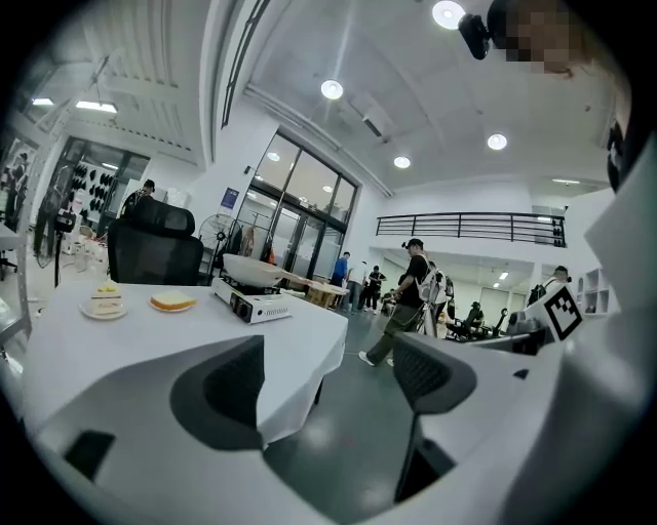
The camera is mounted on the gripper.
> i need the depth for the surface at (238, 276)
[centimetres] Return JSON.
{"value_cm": 57}
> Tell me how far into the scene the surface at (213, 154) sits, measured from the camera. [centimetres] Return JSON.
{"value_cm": 236}
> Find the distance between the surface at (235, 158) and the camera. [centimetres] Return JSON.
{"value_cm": 292}
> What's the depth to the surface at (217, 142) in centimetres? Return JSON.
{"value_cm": 207}
